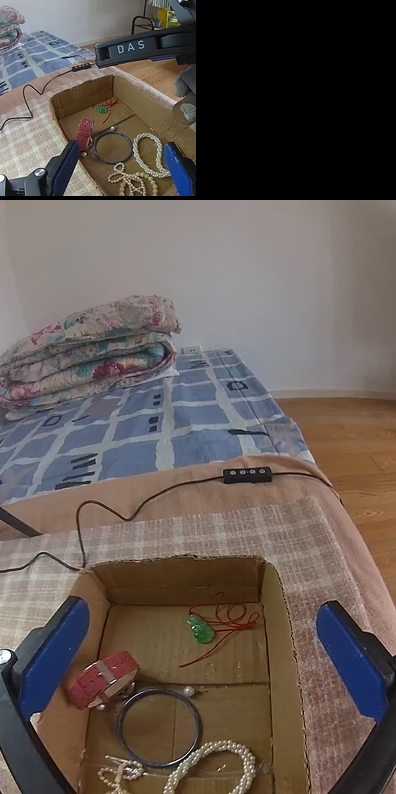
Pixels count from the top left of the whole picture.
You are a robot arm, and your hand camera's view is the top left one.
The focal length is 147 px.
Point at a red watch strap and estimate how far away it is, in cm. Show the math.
Location: (84, 131)
Endpoints: (82, 152), (86, 117)
Size in the image = sqrt((86 - 82)^2 + (152 - 117)^2) = 35 px
Real size ≈ 5.5 cm
Distance = focal length * real size / size in the image = 147 * 5.5 / 35 = 23.1 cm
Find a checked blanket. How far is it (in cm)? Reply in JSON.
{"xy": [0, 150], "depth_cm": 22.3}
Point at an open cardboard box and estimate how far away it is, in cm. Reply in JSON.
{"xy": [150, 107], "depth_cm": 29.0}
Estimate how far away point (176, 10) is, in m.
0.093
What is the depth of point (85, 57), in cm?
61.0
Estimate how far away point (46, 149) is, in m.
0.246
